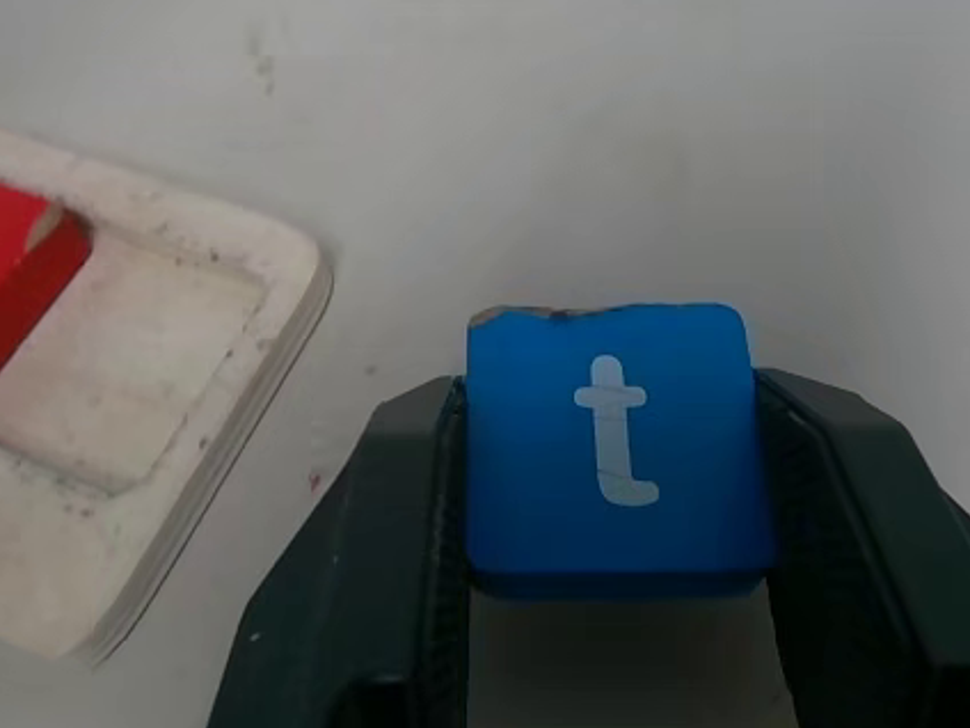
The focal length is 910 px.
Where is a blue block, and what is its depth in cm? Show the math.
Pixel: (614, 477)
Endpoints: (619, 310), (619, 596)
Apparent span = 596 - 310 = 286 px
Real span: about 3.0 cm
Distance = focal length * real span / apparent span = 910 * 3.0 / 286 = 9.5 cm
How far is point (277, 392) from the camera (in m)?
0.112
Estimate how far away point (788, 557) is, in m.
0.082
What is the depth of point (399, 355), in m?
0.115
